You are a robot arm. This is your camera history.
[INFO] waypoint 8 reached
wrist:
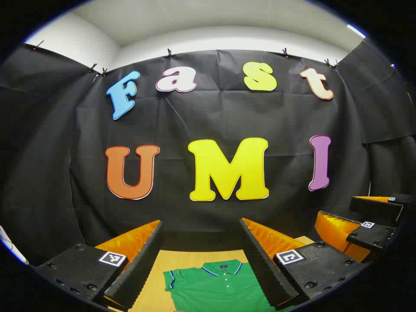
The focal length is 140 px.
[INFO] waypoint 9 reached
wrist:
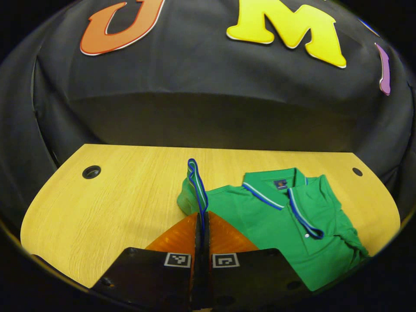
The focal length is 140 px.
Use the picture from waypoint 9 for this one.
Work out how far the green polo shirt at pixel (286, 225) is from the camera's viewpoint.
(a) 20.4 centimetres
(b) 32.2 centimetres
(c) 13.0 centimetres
a

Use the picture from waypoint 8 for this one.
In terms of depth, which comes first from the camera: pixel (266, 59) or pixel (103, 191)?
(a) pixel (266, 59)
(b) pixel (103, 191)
b

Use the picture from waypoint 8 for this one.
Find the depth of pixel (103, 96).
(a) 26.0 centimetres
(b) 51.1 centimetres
b

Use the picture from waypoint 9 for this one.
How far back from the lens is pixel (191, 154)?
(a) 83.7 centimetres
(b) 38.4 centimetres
b

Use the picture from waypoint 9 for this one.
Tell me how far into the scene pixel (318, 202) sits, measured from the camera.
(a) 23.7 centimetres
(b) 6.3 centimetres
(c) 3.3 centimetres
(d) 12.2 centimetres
a

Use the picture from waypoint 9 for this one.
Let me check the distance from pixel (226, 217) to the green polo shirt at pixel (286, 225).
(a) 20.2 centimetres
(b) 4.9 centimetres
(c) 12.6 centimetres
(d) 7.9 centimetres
c

